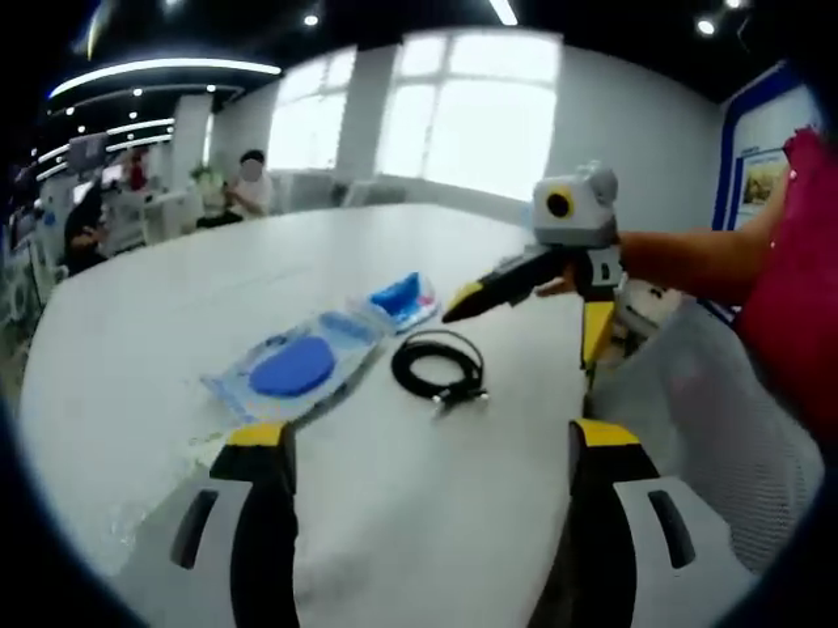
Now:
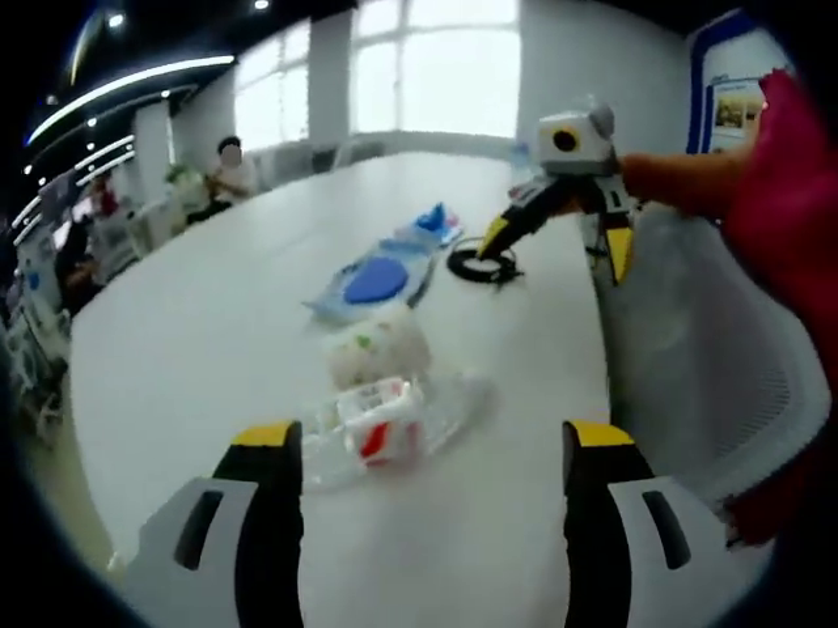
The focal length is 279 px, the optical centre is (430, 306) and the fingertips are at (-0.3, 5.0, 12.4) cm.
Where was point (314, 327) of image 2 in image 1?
[208, 410]
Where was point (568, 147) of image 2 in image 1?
[562, 212]
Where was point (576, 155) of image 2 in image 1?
[569, 221]
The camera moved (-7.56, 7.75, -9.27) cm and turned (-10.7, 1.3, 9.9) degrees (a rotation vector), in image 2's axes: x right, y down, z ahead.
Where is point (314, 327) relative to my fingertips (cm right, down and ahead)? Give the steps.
In image 1: (208, 410)
Lens distortion: too large to triangulate
Estimated depth ≈ 31.3 cm
Right of the camera ≈ -13.8 cm
Down from the camera ≈ 2.5 cm
From the fingertips = (right, down, depth) − fingertips = (-13.8, 2.5, 31.3) − (-0.3, 5.0, 12.4) = (-13.5, -2.5, 18.9) cm
Would the fingertips close on that exact spot? no
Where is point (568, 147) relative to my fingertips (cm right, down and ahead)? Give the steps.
In image 1: (562, 212)
Lens distortion: too large to triangulate
Estimated depth ≈ 21.2 cm
Right of the camera ≈ 13.4 cm
Down from the camera ≈ -15.4 cm
From the fingertips = (right, down, depth) − fingertips = (13.4, -15.4, 21.2) − (-0.3, 5.0, 12.4) = (13.7, -20.4, 8.8) cm
Would the fingertips close on that exact spot? no
